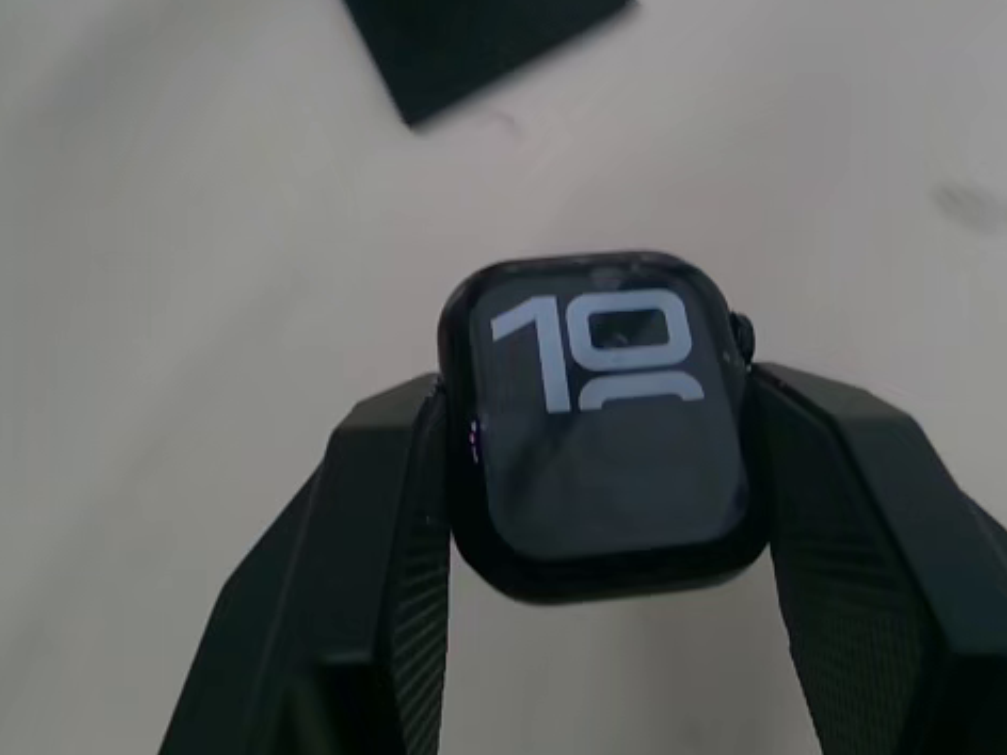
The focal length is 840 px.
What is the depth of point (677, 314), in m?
0.10
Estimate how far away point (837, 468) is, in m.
0.07
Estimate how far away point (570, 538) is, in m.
0.09
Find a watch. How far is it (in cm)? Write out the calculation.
Pixel: (606, 466)
Edges: (449, 439), (757, 411)
Size in the image = √((757 − 449)² + (439 − 411)²) = 309 px
Real size ≈ 3.4 cm
Distance = focal length × real size / size in the image = 840 × 3.4 / 309 = 9.2 cm
